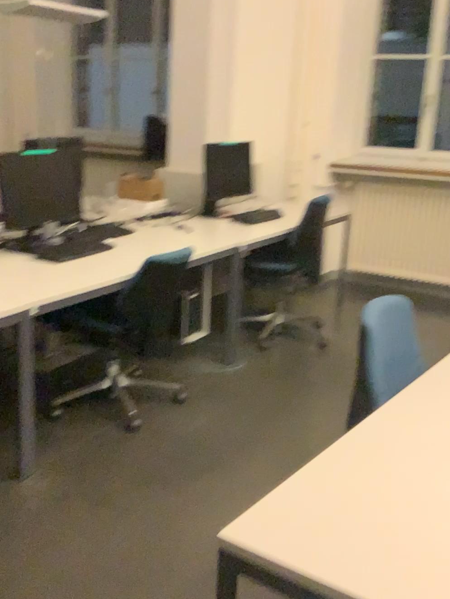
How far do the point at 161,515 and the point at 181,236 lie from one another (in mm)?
1744

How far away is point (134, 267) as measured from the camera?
320 cm

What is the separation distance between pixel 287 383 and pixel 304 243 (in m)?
0.95

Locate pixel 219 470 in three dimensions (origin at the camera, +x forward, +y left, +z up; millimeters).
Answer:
(3030, 25, -714)

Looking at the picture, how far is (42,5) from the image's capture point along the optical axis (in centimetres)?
360

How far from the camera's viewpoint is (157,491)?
2846mm

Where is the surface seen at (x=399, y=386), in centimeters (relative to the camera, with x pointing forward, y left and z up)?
(213, -50, -25)

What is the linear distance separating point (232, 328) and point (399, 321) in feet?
8.69

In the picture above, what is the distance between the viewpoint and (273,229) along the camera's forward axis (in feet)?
14.7

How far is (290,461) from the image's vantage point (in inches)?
125

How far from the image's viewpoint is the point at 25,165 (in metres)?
3.56

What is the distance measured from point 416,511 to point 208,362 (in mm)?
2816

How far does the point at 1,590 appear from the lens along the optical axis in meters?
2.23

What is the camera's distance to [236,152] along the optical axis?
16.2 feet

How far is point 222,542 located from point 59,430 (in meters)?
2.10

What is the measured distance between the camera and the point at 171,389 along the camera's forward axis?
3816 mm

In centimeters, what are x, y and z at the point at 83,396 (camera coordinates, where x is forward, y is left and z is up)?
(355, 70, -48)
